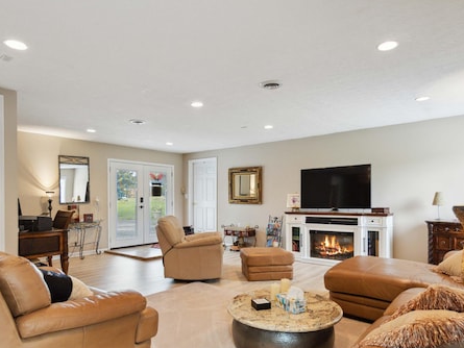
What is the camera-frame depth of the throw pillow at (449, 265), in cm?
297.0
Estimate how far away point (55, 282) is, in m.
1.811
